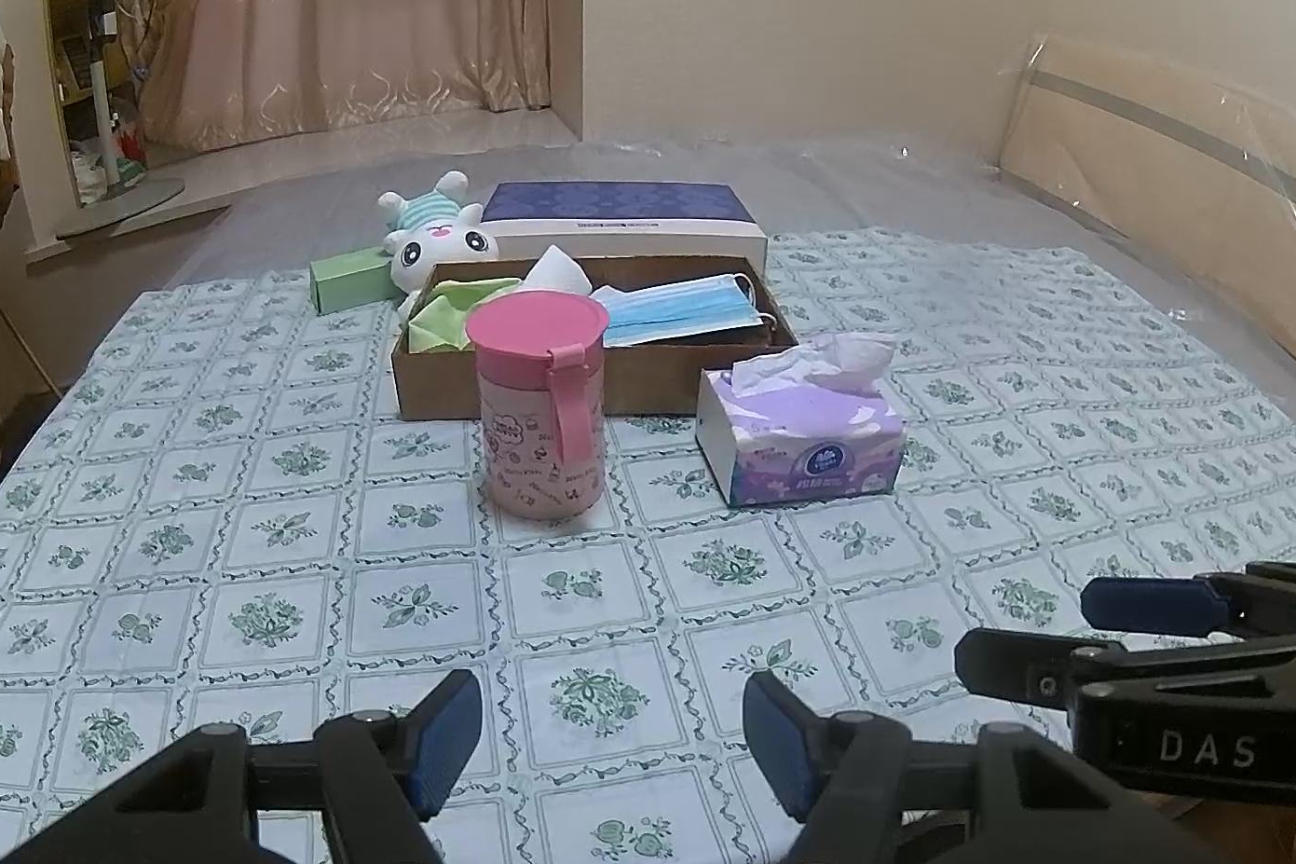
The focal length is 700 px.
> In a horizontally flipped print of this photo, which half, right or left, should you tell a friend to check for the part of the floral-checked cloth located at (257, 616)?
right
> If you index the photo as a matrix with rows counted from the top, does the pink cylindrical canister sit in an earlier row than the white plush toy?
no
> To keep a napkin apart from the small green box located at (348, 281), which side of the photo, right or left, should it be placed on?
right
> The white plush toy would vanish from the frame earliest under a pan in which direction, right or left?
right
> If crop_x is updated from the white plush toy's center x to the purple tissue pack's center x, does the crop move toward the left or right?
right
